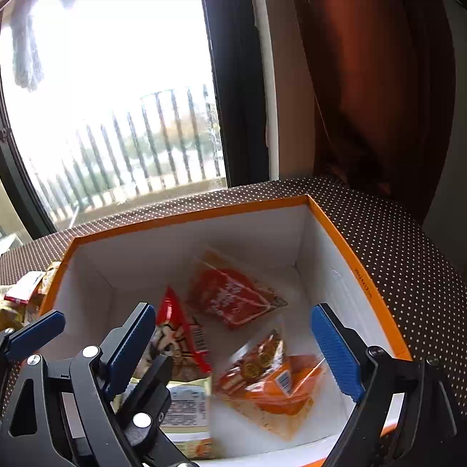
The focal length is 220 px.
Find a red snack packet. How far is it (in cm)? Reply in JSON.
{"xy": [179, 338], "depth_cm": 18.7}
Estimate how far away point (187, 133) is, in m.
0.574
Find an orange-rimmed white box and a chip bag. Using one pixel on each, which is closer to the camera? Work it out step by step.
Orange-rimmed white box: pixel (112, 269), depth: about 26.0 cm
Chip bag: pixel (226, 292), depth: about 21.8 cm
Comparison: 21.8 < 26.0
Closer to the camera: chip bag
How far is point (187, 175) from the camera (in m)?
0.664
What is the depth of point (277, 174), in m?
0.547
